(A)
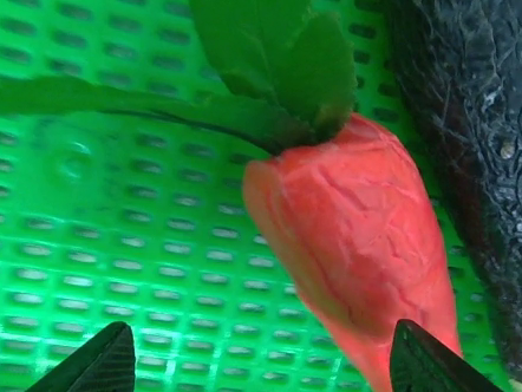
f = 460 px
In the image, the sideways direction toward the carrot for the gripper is right.
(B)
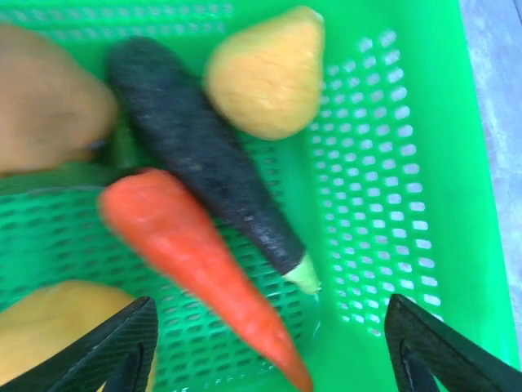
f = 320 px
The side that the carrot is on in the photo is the left.
